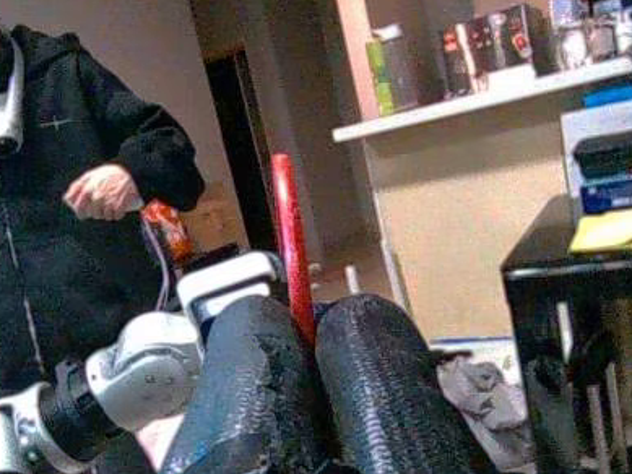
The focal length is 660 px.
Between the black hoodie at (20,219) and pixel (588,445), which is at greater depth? Pixel (588,445).
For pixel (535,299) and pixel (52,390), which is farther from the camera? Pixel (535,299).
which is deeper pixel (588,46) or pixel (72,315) Pixel (588,46).
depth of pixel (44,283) Approx. 1072 mm.
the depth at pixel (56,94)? Approx. 1115 mm.
